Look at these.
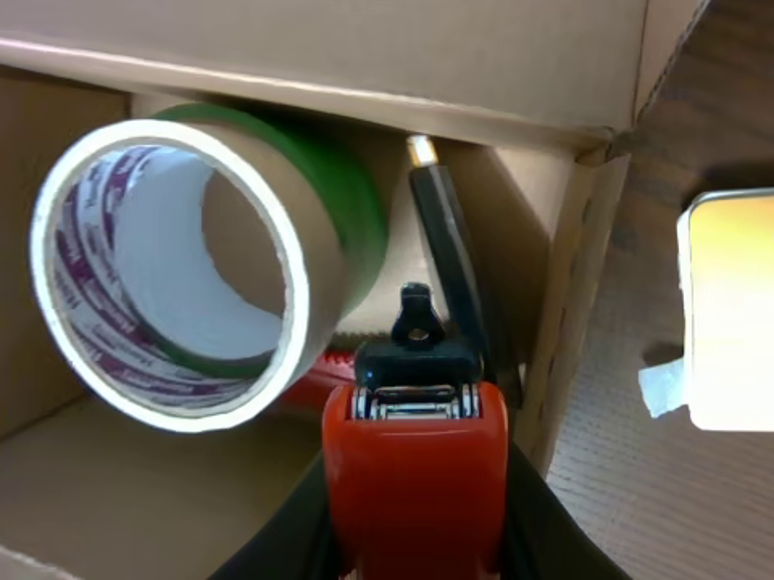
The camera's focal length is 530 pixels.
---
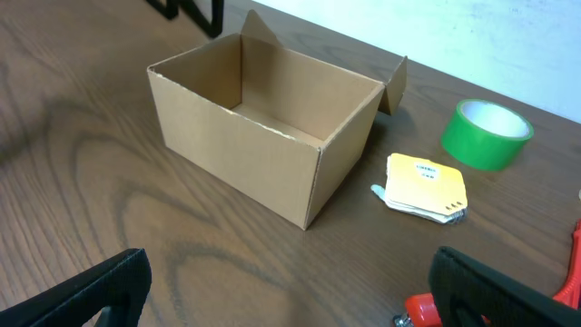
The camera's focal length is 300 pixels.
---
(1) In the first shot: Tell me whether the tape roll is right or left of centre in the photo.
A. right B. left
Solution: B. left
